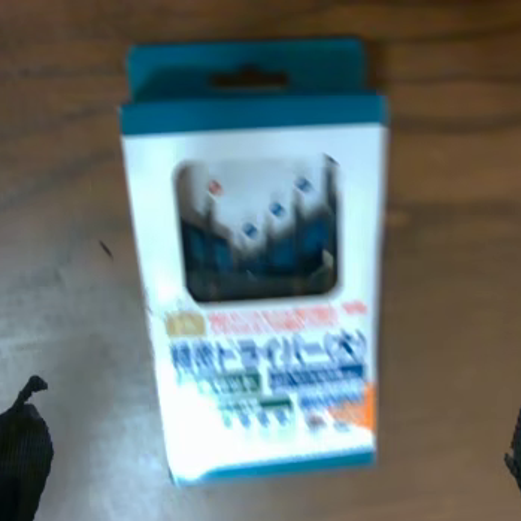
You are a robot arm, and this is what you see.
Q: how do i move the hand so it points straight at the small blue-and-white box at (260, 253), left/right and up/down
(in metres) Leave out the unit. Positive means right and up.
A: [-0.005, 0.011]
Q: How far ahead along the tool axis is the small blue-and-white box at (260, 253) from the TCP? (in metres) Leave out the unit.
A: 0.070
